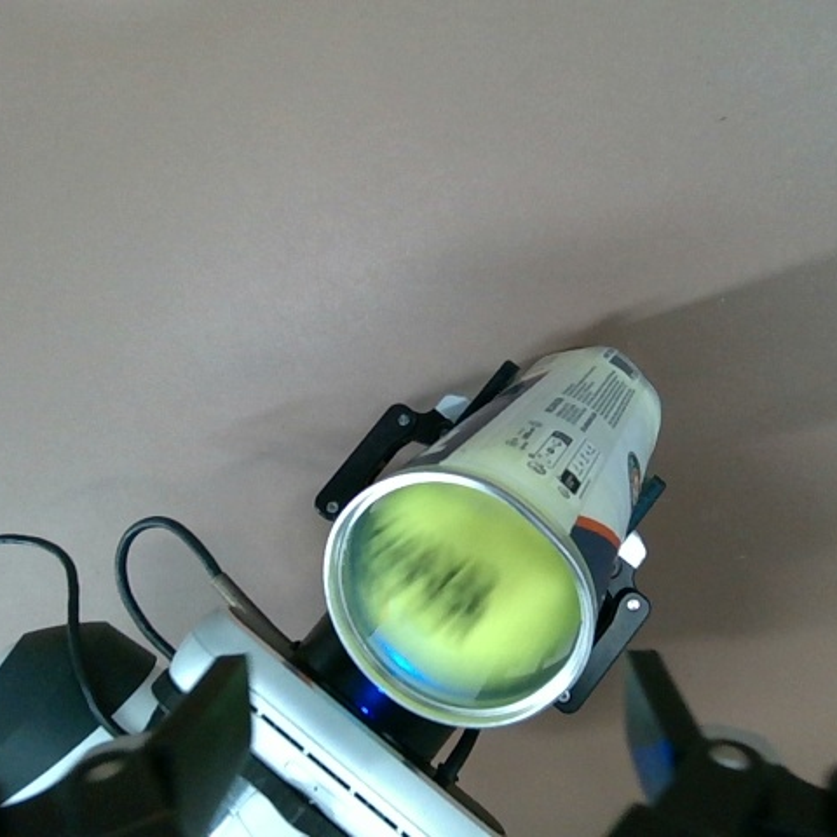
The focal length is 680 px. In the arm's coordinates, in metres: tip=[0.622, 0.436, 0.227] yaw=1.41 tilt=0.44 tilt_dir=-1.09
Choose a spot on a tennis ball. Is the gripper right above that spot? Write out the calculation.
Tennis ball: at (466, 602)
Spot straight below the gripper: (466, 621)
Gap right in the picture ≈ -0.001 m
Gap up in the picture ≈ 0.005 m
Picture right, in the arm's axes = (cos(yaw), sin(yaw)) = (cos(1.41), sin(1.41)) = (0.160, 0.987)
Picture up, in the arm's axes = (-sin(yaw), cos(yaw)) = (-0.987, 0.160)
Move = gap right × picture right + gap up × picture up = -0.001 × (0.160, 0.987) + 0.005 × (-0.987, 0.160) = (-0.005, 0.000) m
Target = tip + move = (0.622, 0.436) + (-0.005, 0.000) = (0.617, 0.436) m
Length of the move = √((-0.005)² + 0.000²) = 0.005 m
Lined up (within 0.02 m)? 0.005 < 0.02, so yes
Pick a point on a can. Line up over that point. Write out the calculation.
Can: at (469, 565)
Spot straight below the gripper: (466, 621)
Gap right in the picture ≈ -0.001 m
Gap up in the picture ≈ 0.014 m
Picture right, in the arm's axes = (cos(yaw), sin(yaw)) = (cos(1.41), sin(1.41)) = (0.160, 0.987)
Picture up, in the arm's axes = (-sin(yaw), cos(yaw)) = (-0.987, 0.160)
Move = gap right × picture right + gap up × picture up = -0.001 × (0.160, 0.987) + 0.014 × (-0.987, 0.160) = (-0.014, 0.001) m
Target = tip + move = (0.622, 0.436) + (-0.014, 0.001) = (0.608, 0.437) m
Length of the move = √((-0.014)² + 0.001²) = 0.014 m
Lined up already (within 0.02 m)? 0.014 < 0.02, so yes
